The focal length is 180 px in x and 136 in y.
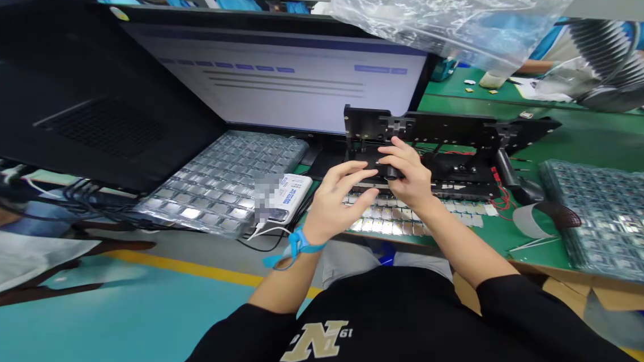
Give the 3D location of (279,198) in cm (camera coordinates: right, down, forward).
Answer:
(-8.8, 5.0, 42.6)

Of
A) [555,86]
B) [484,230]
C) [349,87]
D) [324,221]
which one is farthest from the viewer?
[555,86]

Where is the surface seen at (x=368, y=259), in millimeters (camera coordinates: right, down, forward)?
(151, 332, 568)

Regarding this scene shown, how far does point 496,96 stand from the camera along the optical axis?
527mm

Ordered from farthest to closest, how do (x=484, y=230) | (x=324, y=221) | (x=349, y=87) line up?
(x=484, y=230)
(x=349, y=87)
(x=324, y=221)

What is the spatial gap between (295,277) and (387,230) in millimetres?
194

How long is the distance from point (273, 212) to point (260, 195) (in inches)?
2.55

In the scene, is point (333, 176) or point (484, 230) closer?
point (333, 176)

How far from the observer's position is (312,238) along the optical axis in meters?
0.25

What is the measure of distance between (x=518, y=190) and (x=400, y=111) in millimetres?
391

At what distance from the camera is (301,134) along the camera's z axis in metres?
0.52

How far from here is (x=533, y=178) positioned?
13.61 inches

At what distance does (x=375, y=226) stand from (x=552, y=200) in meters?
0.43

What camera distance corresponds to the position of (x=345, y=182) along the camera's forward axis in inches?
8.40

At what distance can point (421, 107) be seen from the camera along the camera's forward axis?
24.30 inches

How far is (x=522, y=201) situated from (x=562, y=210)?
0.08 metres

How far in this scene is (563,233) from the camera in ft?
0.92

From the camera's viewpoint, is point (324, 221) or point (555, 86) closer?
point (324, 221)

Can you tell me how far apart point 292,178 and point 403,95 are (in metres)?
0.33

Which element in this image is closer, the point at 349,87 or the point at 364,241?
the point at 349,87

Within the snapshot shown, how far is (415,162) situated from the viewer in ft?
0.73

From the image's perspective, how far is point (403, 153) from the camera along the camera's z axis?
22.7cm

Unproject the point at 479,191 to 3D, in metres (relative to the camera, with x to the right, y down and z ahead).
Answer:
(0.343, 0.033, 0.323)
